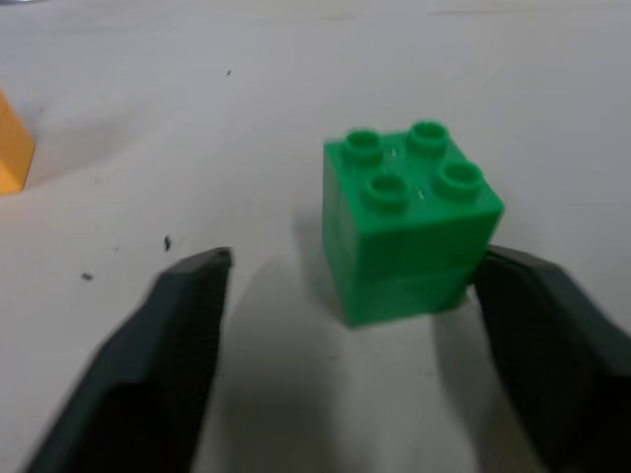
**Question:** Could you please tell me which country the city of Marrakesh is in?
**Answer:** Marrakesh is in Morocco.

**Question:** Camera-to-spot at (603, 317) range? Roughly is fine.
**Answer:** 63 mm

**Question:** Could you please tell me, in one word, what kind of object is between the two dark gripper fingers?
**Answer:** Block

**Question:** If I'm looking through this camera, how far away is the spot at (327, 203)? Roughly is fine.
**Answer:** 100 mm

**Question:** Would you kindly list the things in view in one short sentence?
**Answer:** In view are a green toy block with four studs, part of an orange-yellow object, two dark gripper fingers and a pale surface with a few dark specks.

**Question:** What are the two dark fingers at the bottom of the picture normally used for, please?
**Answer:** They are normally used for grasping and holding objects.

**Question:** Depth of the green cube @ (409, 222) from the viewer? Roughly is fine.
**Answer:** 77 mm

